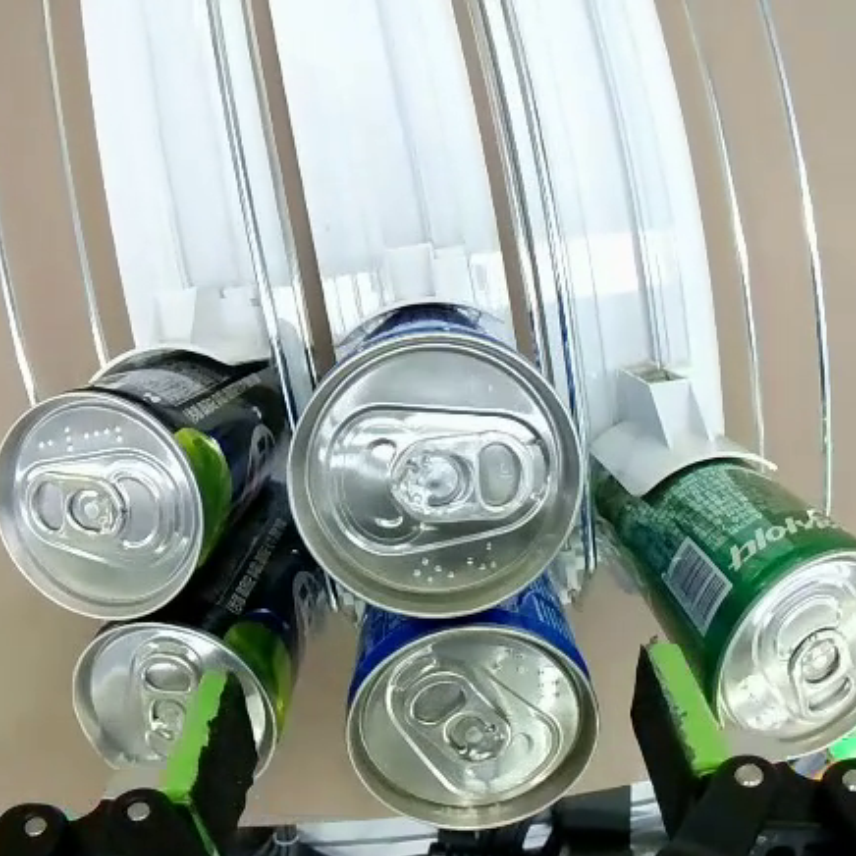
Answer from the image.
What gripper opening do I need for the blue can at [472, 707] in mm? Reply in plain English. The blue can at [472, 707] is roughly 50 mm across.
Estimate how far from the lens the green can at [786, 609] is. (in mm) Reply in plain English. Along the camera's viewing axis, the green can at [786, 609] is 125 mm out.
